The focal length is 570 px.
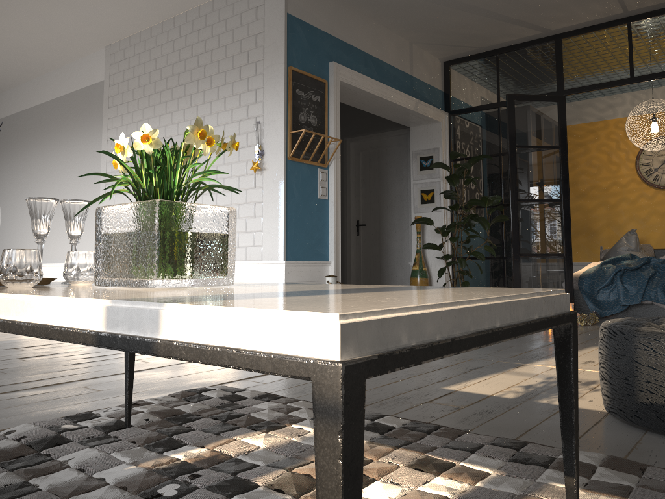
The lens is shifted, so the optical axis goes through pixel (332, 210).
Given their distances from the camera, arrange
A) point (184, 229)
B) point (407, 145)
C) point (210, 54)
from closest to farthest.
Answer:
point (184, 229), point (210, 54), point (407, 145)

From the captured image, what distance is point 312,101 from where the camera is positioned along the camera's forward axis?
489cm

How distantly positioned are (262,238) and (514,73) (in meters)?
3.56

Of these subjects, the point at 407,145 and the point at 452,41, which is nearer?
the point at 452,41

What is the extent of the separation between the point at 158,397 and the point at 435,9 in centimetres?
450

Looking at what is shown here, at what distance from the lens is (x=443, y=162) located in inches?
264

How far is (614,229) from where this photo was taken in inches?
317

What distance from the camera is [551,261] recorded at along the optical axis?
19.1ft

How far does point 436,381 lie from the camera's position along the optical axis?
278 cm

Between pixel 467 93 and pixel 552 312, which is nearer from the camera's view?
pixel 552 312

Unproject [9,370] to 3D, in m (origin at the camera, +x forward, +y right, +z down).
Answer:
(3.09, -1.74, 0.86)

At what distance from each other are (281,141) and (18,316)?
12.3ft

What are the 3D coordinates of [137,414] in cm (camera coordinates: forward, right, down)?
(204, -69, 72)

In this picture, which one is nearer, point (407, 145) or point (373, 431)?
point (373, 431)

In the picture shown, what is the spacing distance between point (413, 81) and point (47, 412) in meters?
5.06

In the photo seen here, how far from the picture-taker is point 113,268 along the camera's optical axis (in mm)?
1183

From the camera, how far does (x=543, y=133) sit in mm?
5939

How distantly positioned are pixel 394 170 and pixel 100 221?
644cm

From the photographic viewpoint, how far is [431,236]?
668 centimetres

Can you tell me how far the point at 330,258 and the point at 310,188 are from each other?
63 cm

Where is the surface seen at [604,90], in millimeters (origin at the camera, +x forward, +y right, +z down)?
(7989, 3779, -1662)

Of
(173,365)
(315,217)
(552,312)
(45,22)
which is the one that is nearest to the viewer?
(552,312)

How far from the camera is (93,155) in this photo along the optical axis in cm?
643
